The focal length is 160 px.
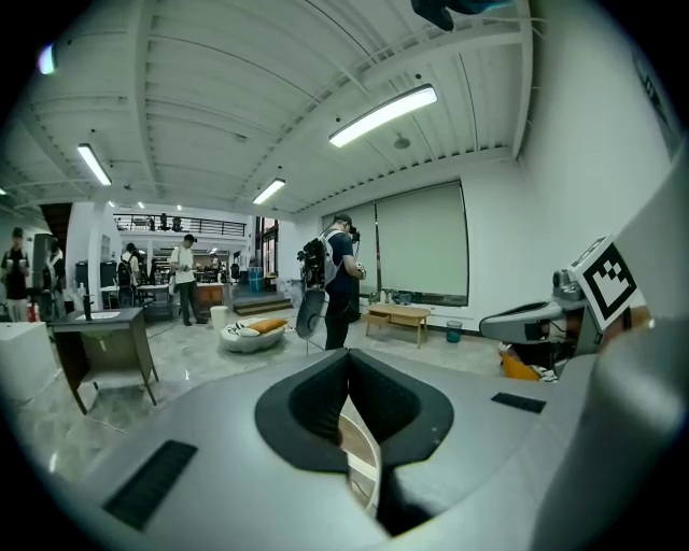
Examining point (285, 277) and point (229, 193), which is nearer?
point (229, 193)

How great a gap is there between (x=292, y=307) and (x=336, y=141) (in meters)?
4.040

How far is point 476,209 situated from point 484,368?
2201 mm

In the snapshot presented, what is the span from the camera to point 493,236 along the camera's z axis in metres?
1.894

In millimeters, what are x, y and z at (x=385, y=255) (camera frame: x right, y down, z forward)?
(827, -303, 3300)

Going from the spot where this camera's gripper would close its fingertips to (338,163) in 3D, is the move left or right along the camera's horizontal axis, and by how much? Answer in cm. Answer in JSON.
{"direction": "left", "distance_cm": 13.5}

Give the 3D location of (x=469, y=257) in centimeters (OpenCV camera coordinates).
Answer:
(191.6, -19.2, 215.9)

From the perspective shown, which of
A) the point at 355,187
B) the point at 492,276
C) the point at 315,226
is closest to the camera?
the point at 492,276

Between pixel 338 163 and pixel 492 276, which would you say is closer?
pixel 492 276

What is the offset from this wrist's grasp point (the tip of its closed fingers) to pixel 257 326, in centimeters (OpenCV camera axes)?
(-115.0, 68.1, 178.7)

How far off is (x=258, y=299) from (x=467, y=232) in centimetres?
490.2

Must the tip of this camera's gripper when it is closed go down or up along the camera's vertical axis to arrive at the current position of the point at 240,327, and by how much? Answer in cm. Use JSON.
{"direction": "down", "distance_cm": 71.7}

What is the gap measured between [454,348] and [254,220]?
6.587 metres

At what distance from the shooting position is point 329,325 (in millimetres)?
1454

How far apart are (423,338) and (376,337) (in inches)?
29.80

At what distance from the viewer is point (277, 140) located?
5.955 ft

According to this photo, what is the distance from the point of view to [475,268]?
2115mm

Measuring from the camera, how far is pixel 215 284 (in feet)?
10.452

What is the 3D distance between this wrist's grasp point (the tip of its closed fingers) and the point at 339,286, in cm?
127.1

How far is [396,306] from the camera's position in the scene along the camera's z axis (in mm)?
2557

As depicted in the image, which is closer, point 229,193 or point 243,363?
point 243,363

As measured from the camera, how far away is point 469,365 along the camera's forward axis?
144.1cm

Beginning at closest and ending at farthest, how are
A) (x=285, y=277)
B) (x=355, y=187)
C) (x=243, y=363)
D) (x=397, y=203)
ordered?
(x=243, y=363) → (x=397, y=203) → (x=355, y=187) → (x=285, y=277)

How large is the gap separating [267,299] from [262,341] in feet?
8.468

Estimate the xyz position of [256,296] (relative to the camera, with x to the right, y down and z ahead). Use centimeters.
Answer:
(-268.7, 79.6, 451.4)

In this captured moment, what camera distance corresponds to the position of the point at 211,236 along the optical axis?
15.142 ft

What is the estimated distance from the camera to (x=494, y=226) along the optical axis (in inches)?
73.62
